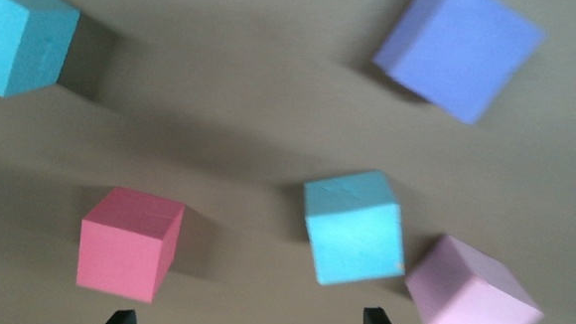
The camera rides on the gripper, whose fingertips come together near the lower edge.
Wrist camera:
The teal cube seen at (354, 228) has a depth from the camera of 26.1 cm.
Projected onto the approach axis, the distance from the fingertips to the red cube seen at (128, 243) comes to 11.1 cm.
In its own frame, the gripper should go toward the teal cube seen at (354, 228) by 6.4 cm to the right and 1.1 cm up.
